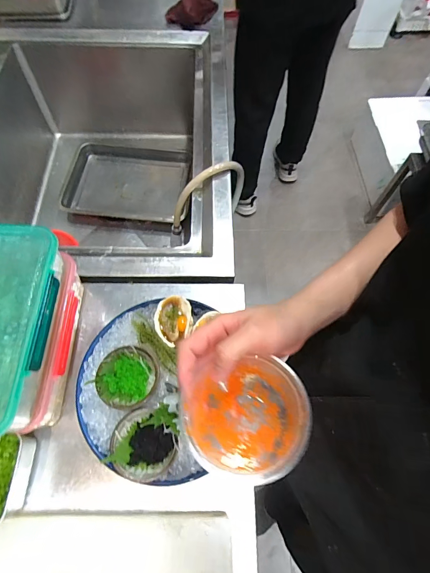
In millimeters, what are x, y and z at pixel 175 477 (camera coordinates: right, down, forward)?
(-48, 232, 398)

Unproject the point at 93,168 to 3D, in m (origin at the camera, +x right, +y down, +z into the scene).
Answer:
(-0.385, -0.375, 1.040)

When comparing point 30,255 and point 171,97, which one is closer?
point 30,255

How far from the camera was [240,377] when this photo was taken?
0.334 metres

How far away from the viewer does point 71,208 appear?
97.7 centimetres

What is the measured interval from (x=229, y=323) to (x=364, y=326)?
5.15 inches

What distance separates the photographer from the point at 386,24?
2154 mm

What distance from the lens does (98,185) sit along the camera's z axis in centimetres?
101.5

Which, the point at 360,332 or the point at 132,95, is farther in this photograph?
the point at 132,95

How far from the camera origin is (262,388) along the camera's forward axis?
327 millimetres

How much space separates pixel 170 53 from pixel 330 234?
1.049 metres

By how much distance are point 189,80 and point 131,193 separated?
0.378m

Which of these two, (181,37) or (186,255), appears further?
(181,37)

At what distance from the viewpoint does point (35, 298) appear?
38.7 cm

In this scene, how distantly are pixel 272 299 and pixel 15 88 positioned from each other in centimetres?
117.5

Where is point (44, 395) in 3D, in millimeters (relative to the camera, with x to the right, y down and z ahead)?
(-216, 138, 415)

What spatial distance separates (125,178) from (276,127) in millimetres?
1019

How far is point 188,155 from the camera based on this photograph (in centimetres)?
106.4

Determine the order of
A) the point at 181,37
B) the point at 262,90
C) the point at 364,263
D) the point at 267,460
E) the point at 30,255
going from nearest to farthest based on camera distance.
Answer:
the point at 267,460 < the point at 364,263 < the point at 30,255 < the point at 181,37 < the point at 262,90

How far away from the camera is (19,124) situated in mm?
1007

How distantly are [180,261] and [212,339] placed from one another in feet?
1.012

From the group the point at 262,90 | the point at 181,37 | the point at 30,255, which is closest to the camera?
the point at 30,255

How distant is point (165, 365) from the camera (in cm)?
43.5
